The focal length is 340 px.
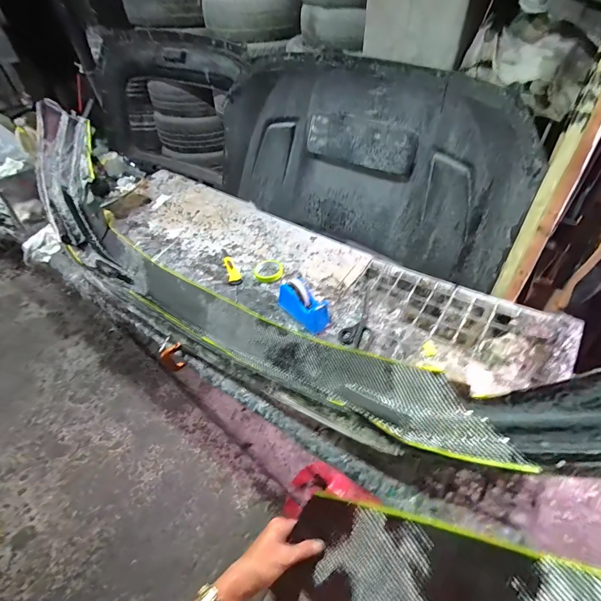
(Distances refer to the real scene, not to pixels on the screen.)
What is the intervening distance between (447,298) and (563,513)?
104.2 cm

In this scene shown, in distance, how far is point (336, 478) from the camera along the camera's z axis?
1.19 m

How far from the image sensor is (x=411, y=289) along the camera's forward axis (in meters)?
1.04

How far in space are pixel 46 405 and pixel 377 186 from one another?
218.9 cm

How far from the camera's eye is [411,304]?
1.00 meters

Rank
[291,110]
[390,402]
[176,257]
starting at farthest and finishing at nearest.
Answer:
[291,110]
[176,257]
[390,402]

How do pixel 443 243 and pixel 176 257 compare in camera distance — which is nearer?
pixel 176 257

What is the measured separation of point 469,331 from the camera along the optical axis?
900 millimetres

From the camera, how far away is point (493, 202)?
147.0 cm

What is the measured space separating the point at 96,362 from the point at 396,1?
230.9 centimetres

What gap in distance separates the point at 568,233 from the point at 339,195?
1.09 metres

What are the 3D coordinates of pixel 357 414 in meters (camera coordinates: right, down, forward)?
(0.111, 0.224, 0.673)

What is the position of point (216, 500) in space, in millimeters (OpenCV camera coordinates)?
(-349, 831, 1434)

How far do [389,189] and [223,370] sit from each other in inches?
53.50

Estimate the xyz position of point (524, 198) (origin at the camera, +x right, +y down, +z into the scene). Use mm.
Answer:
(882, -400, 1359)

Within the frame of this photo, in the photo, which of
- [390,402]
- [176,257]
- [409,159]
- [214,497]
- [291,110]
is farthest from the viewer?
[291,110]

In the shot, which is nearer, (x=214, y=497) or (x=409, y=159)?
(x=214, y=497)

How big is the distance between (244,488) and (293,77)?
6.469 ft

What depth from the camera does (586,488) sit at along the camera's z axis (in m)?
1.35

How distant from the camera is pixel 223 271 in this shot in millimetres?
1190

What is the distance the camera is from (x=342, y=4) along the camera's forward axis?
1630 mm

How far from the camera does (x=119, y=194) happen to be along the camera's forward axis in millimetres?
1588

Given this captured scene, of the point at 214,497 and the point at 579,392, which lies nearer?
the point at 579,392
